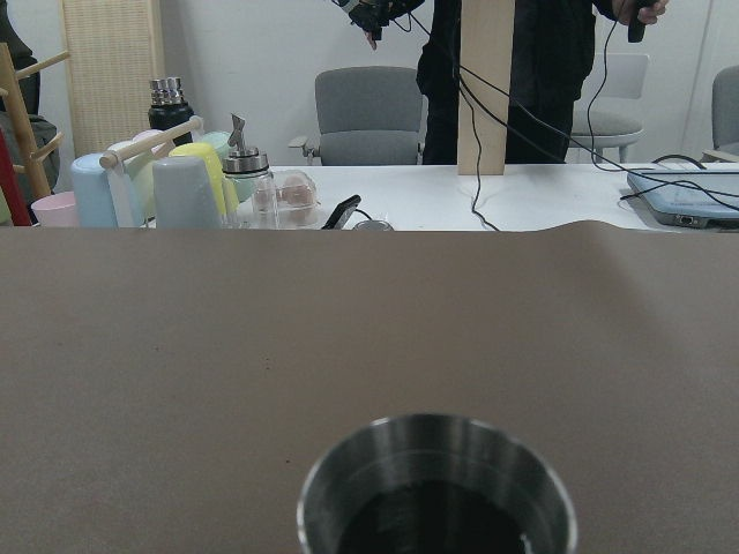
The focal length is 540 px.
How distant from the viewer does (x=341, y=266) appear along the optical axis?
47.0 centimetres

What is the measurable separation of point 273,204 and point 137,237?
15.0 cm

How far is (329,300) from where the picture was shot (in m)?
0.413

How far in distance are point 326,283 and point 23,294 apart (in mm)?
248

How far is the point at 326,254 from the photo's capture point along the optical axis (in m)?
0.495

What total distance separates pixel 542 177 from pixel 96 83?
1850 millimetres

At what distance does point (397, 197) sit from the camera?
0.993 m

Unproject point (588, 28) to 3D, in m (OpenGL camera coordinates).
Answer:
(0.535, 0.618, -1.313)

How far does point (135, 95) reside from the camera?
211.4 cm

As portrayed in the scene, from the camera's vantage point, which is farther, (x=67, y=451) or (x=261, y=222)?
(x=261, y=222)

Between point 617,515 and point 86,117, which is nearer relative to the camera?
point 617,515

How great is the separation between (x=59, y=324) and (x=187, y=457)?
0.195 m

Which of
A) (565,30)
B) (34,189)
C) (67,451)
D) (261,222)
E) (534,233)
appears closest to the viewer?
(67,451)

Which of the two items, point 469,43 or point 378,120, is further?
point 378,120

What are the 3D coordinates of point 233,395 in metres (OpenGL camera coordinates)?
(-0.079, -0.067, -0.311)

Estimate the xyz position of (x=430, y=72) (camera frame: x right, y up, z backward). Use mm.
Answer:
(158, 548, -1413)

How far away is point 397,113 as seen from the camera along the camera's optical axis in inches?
84.61

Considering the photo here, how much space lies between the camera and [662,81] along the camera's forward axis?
7.032 feet

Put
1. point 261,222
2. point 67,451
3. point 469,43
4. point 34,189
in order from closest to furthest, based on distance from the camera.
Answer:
point 67,451 < point 261,222 < point 34,189 < point 469,43

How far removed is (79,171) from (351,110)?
5.471 ft

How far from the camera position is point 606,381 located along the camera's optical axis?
0.311 m

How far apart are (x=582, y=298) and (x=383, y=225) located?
0.346m

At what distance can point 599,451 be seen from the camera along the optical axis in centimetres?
26.2
